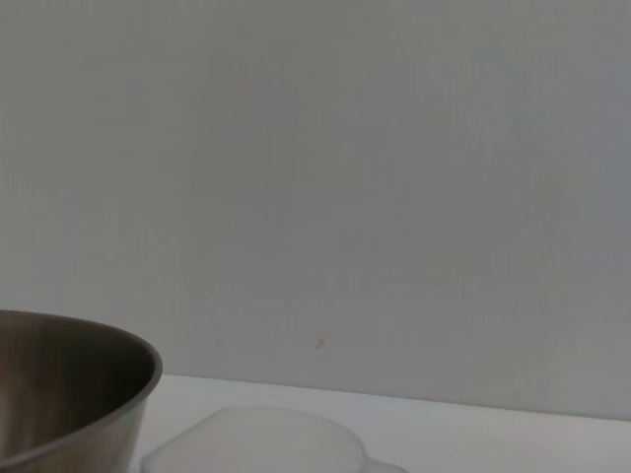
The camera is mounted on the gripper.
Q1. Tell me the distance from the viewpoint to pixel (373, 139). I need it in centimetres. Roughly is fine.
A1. Close to 45 cm.

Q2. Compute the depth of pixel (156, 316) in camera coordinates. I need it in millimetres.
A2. It's roughly 507 mm from the lens.

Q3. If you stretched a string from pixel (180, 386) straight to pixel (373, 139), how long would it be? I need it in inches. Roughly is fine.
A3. Best guess: 10 in.

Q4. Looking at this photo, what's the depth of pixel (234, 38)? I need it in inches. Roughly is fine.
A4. Depth: 18 in.

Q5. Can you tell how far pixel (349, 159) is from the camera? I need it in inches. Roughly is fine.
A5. About 18 in from the camera.

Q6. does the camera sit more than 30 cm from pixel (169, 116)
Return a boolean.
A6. true

